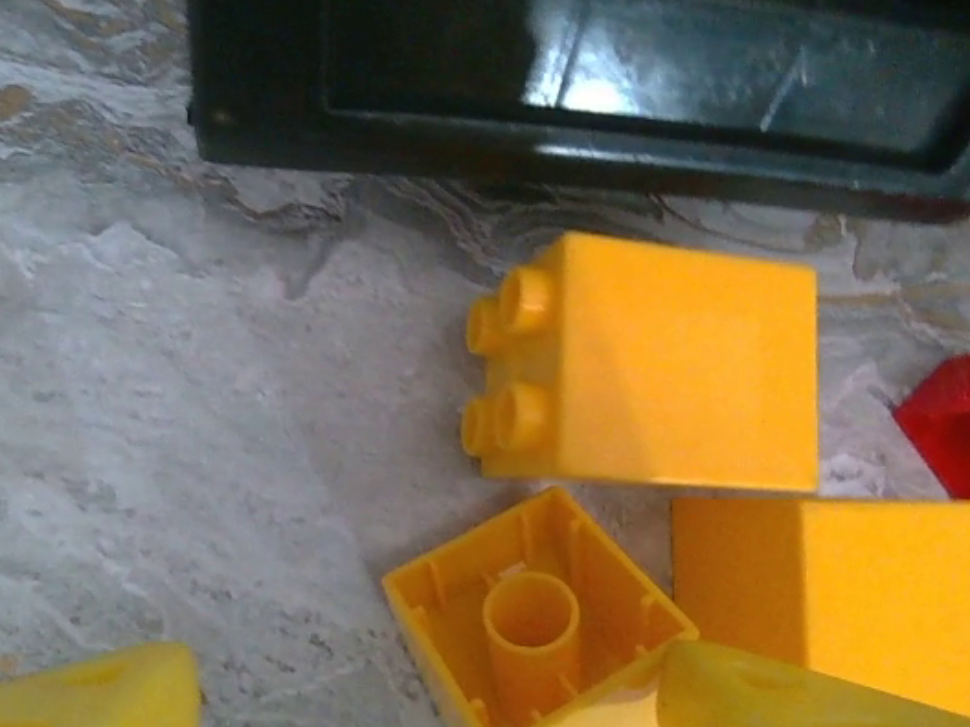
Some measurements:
Panning a tight window horizontally from the side-lying brick @ [667, 364] toward the flat-faced brick @ [842, 586]: is that a pan to the left or right? Right.
If the image were mirrored left-to-right, which side would the upturned yellow-orange studded plastic brick @ [537, 661] be on relative to the flat-faced brick @ [842, 586], left or right? Right.
